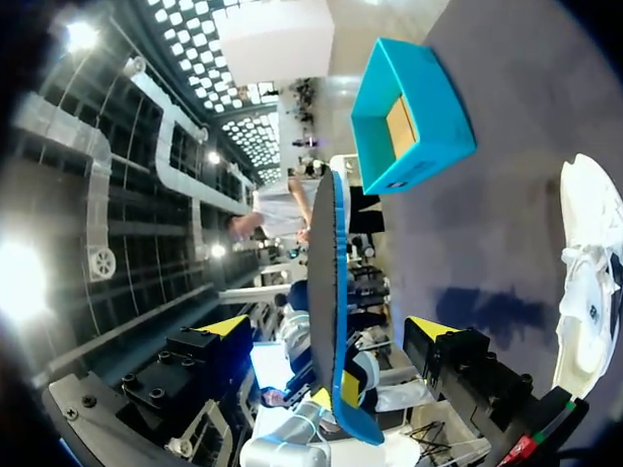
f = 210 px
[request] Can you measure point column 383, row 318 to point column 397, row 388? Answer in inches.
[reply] roughly 86.3 inches
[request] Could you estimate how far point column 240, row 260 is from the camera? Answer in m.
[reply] It's 6.787 metres away.
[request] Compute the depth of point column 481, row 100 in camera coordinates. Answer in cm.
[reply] About 23.6 centimetres from the camera.
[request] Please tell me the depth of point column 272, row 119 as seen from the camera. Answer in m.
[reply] The camera is 6.097 metres from point column 272, row 119.
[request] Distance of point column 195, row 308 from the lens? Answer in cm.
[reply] Roughly 491.9 centimetres from the viewpoint.
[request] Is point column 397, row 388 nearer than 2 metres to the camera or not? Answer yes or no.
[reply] Yes
